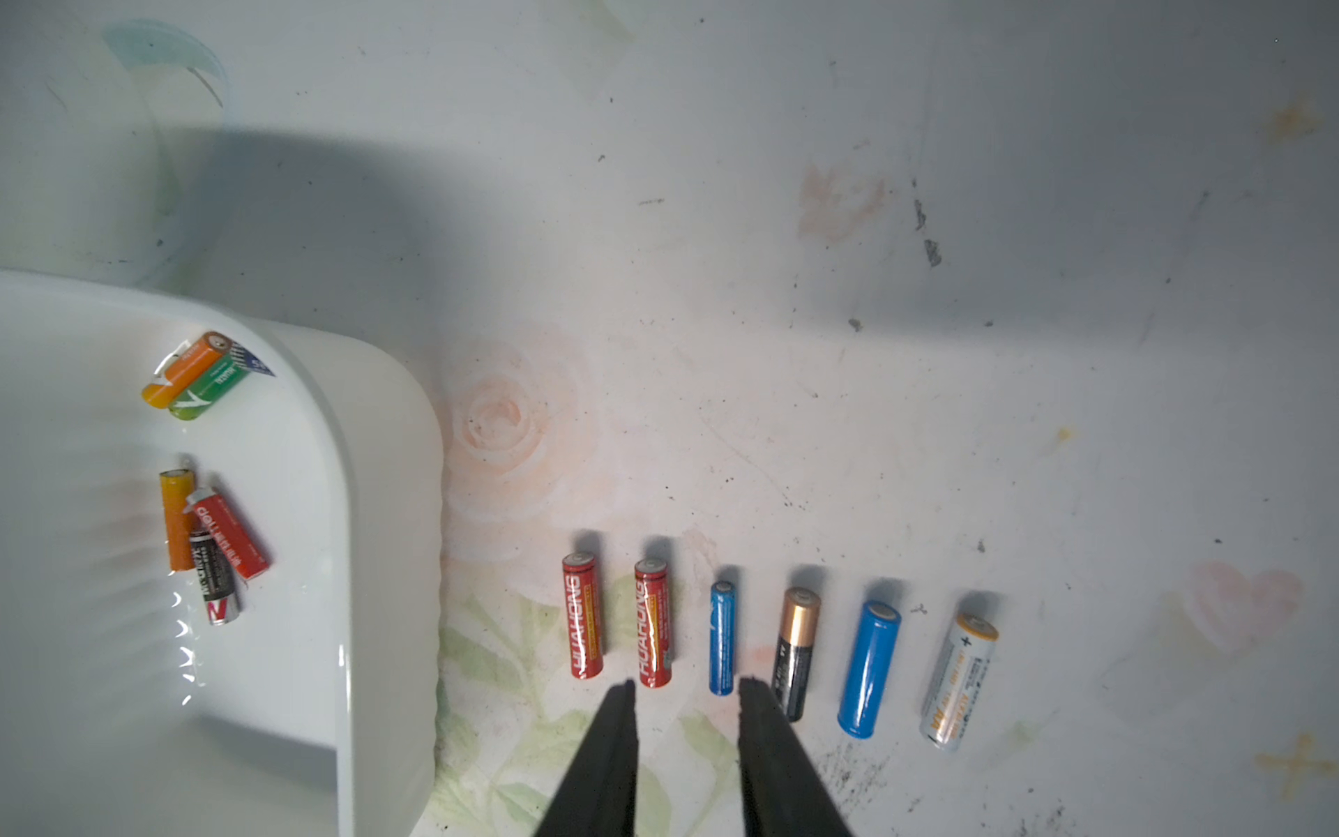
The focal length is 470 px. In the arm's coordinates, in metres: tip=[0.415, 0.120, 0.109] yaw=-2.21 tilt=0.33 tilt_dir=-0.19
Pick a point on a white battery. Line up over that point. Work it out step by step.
White battery: pixel (964, 658)
Spot straight below the gripper: (708, 521)
Offset right in the image ≈ 0.096 m
Offset up in the image ≈ -0.040 m
Image right, in the arm's axes = (cos(yaw), sin(yaw)) = (cos(-2.21), sin(-2.21)) = (-0.597, -0.803)
Image up, in the arm's axes = (-sin(yaw), cos(yaw)) = (0.803, -0.597)
Move = offset right · image right + offset up · image up = 0.096 · (-0.597, -0.803) + (-0.040) · (0.803, -0.597) = (-0.089, -0.053) m
Target = tip + move = (0.415, 0.120) + (-0.089, -0.053) = (0.326, 0.067) m
Distance to move = √((-0.089)² + (-0.053)²) = 0.104 m
Lined up to begin with (within 0.02 m)? 0.104 ≥ 0.02, so no
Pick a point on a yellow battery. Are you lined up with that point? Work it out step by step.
Yellow battery: pixel (178, 480)
Spot straight below the gripper: (708, 521)
Offset right in the image ≈ -0.235 m
Offset up in the image ≈ 0.007 m
Image right, in the arm's axes = (cos(yaw), sin(yaw)) = (cos(-2.21), sin(-2.21)) = (-0.597, -0.803)
Image up, in the arm's axes = (-sin(yaw), cos(yaw)) = (0.803, -0.597)
Move = offset right · image right + offset up · image up = -0.235 · (-0.597, -0.803) + 0.007 · (0.803, -0.597) = (0.146, 0.185) m
Target = tip + move = (0.415, 0.120) + (0.146, 0.185) = (0.561, 0.305) m
Distance to move = √(0.146² + 0.185²) = 0.236 m
Lined up (within 0.02 m)? 0.236 ≥ 0.02, so no
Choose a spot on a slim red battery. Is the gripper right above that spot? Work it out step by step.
Slim red battery: pixel (211, 510)
Spot straight below the gripper: (708, 521)
Offset right in the image ≈ -0.220 m
Offset up in the image ≈ -0.004 m
Image right, in the arm's axes = (cos(yaw), sin(yaw)) = (cos(-2.21), sin(-2.21)) = (-0.597, -0.803)
Image up, in the arm's axes = (-sin(yaw), cos(yaw)) = (0.803, -0.597)
Move = offset right · image right + offset up · image up = -0.220 · (-0.597, -0.803) + (-0.004) · (0.803, -0.597) = (0.128, 0.179) m
Target = tip + move = (0.415, 0.120) + (0.128, 0.179) = (0.543, 0.299) m
Distance to move = √(0.128² + 0.179²) = 0.220 m
Lined up (within 0.02 m)? 0.220 ≥ 0.02, so no
